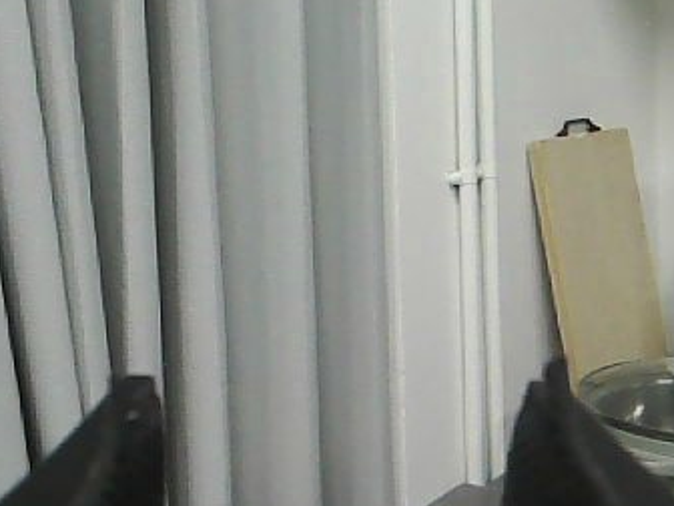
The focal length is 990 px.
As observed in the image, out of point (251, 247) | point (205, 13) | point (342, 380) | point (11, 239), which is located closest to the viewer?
point (11, 239)

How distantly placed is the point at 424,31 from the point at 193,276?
0.400 meters

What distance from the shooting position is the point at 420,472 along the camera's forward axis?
1.078m

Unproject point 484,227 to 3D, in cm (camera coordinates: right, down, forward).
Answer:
(16.8, -2.9, 112.7)

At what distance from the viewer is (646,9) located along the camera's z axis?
1455mm

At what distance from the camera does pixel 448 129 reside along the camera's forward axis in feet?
3.567

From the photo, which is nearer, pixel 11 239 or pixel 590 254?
pixel 11 239

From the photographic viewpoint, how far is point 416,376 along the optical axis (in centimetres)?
106.4

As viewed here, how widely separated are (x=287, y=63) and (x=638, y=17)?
0.766 m

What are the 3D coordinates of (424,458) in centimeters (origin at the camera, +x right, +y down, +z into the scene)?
(9.3, 21.8, 108.3)

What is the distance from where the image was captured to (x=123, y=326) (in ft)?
2.552

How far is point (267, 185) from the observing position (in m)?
0.888

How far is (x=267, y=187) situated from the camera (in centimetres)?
88.8

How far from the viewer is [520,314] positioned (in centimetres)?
121.0

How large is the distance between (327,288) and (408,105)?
0.214 meters

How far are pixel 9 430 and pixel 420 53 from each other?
566mm

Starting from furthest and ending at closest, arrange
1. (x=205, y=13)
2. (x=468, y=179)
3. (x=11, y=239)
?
(x=468, y=179) → (x=205, y=13) → (x=11, y=239)

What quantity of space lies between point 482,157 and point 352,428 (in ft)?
1.107

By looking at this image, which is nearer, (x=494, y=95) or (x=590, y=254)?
(x=494, y=95)

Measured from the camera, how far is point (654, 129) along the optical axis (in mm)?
1500

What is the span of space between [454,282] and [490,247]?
0.059 meters

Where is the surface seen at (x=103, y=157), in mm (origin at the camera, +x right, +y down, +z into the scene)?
(-178, -73, 753)

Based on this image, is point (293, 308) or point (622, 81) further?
point (622, 81)
